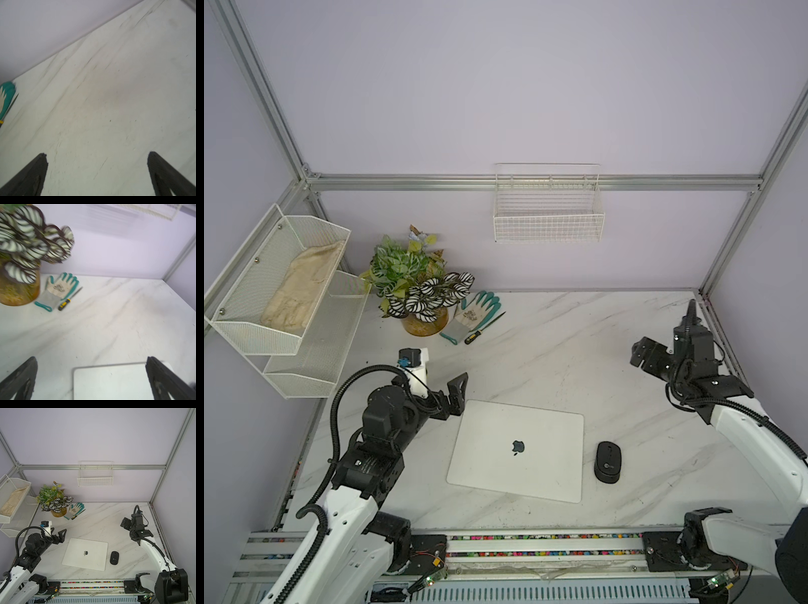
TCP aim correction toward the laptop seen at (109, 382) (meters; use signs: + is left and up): [-0.04, -0.20]
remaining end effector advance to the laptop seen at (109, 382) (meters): 0.09
